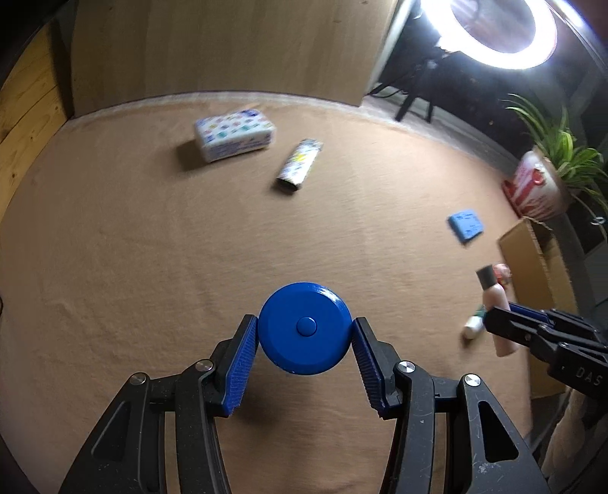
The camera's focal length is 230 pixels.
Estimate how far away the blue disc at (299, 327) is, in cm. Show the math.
Physical span ≈ 4.8 cm
Edge pixels: (258, 326), (351, 330)
Span in pixels = √((351 − 258)² + (330 − 326)²) = 93 px
Depth = focal length × physical span / span in pixels = 230 × 4.8 / 93 = 11.9 cm
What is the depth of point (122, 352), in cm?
11.5
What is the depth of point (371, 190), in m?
0.24
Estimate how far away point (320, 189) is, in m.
0.22
